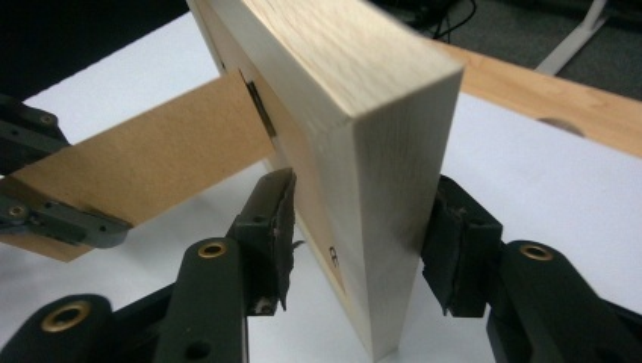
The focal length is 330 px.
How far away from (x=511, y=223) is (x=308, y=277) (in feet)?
0.51

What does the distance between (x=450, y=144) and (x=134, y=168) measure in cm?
24.7

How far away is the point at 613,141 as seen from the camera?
0.29 m

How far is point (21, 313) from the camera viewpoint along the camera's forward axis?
25.4 centimetres

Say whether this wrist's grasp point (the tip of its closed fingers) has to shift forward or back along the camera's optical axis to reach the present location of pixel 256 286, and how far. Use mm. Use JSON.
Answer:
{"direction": "back", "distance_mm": 39}

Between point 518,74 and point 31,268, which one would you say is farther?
point 518,74

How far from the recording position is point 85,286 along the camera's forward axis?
261mm

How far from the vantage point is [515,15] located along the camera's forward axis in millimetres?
1510

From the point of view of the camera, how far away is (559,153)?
27.1 centimetres

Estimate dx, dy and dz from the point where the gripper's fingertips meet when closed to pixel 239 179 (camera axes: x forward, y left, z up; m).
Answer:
(0.193, 0.083, 0.008)

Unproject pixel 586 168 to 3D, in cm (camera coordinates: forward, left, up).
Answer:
(25.8, -21.0, 1.0)

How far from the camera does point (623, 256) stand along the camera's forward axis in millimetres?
215

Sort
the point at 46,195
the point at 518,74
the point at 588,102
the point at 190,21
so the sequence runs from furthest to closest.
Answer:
the point at 190,21
the point at 518,74
the point at 588,102
the point at 46,195

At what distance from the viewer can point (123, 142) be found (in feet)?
0.57

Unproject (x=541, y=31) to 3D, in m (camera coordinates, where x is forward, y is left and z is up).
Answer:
(1.412, -0.955, 0.651)

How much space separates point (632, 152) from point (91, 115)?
572 millimetres

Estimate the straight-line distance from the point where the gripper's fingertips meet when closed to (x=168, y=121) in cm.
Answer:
11.4

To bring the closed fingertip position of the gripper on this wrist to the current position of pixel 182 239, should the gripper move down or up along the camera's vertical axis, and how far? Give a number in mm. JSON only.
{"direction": "down", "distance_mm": 42}

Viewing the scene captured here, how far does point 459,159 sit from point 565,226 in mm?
90

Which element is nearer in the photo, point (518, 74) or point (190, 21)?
point (518, 74)

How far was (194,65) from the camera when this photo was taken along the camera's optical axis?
44.0cm

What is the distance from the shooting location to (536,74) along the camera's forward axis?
36.2cm

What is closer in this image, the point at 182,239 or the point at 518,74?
the point at 182,239

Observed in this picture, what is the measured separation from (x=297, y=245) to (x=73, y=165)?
0.493 ft

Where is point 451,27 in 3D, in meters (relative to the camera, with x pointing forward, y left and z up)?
(1.514, -0.608, 0.710)

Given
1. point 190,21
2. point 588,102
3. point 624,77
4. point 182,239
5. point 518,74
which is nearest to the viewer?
point 182,239

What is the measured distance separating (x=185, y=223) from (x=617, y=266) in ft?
1.04
